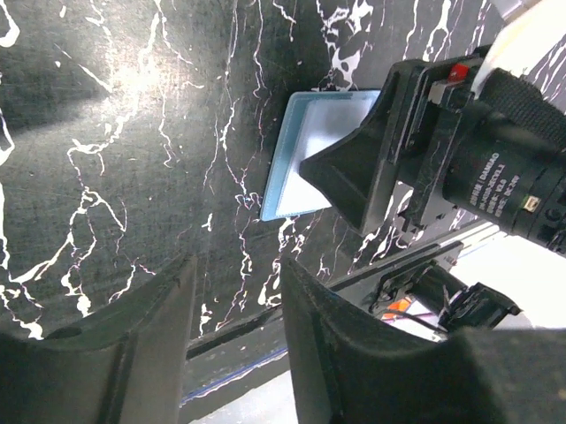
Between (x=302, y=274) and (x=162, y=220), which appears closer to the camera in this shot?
(x=302, y=274)

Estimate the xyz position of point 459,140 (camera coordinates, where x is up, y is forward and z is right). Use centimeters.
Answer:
(3.6, 20.1, 8.8)

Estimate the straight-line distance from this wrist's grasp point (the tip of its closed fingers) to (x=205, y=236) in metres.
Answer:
0.139

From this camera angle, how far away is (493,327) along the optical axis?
1.644 ft

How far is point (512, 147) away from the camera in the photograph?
19.2 centimetres

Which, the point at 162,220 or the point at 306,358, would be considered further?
the point at 162,220

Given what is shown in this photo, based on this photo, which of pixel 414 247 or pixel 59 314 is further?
pixel 414 247

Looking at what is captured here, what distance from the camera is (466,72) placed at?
194 millimetres

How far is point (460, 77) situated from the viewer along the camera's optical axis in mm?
194

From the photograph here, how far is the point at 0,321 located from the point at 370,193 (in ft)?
0.762

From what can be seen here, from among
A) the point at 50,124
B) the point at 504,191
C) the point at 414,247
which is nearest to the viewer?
the point at 50,124

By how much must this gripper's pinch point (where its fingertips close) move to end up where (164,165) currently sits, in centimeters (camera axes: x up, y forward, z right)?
(4.7, 7.8, -5.3)

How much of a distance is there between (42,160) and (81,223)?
0.149ft

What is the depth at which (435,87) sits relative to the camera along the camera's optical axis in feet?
0.621

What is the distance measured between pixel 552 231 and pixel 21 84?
0.248 m

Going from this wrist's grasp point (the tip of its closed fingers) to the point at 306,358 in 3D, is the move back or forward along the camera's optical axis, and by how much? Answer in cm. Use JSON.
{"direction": "back", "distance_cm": 6.3}

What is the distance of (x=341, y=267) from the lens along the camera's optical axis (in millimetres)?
444

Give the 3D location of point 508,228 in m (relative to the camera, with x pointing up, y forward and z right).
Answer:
(-0.008, 0.204, 0.113)

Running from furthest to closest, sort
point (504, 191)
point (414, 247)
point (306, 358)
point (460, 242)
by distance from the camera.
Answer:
point (460, 242), point (414, 247), point (504, 191), point (306, 358)

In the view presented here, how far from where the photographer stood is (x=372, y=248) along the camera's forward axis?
46.6 cm

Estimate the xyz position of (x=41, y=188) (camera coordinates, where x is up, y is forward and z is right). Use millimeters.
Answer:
(12, 186, -126)

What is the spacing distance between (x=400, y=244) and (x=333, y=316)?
44.6cm

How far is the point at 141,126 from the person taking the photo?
204mm

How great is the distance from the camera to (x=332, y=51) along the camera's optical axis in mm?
262

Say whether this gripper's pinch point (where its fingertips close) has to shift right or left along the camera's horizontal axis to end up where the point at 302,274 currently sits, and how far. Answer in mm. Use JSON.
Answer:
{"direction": "right", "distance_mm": 24}

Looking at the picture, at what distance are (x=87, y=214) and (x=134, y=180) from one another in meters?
0.033
